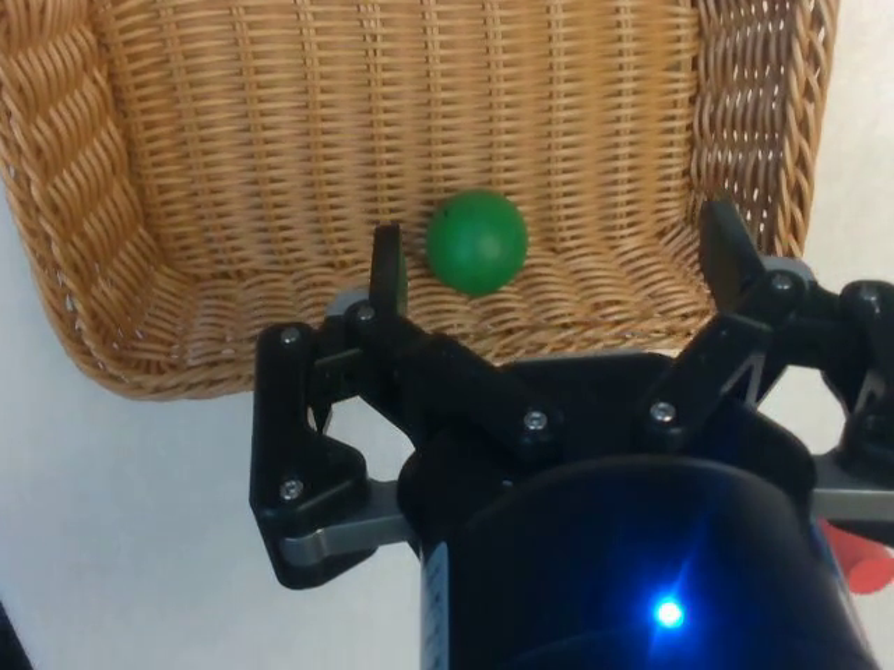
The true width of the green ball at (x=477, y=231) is 4.3 cm.
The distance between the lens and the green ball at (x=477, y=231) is 35.6 cm.
